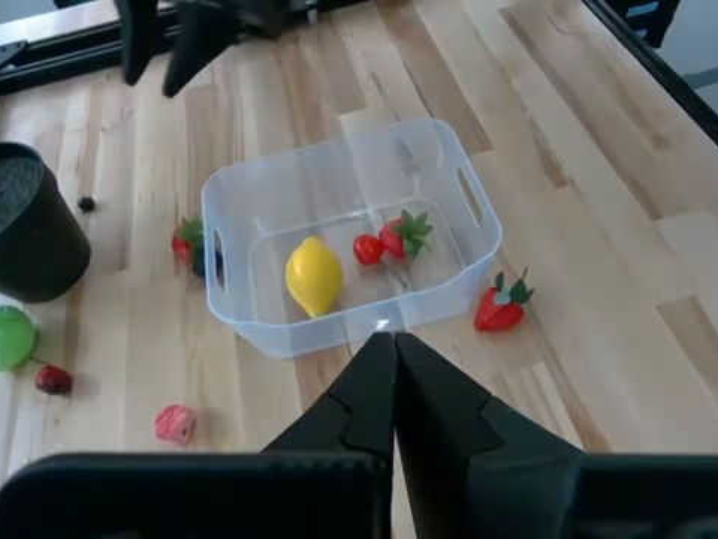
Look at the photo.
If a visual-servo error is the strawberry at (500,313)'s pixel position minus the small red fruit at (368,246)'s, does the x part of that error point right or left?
right
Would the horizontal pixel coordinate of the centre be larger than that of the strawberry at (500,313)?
no
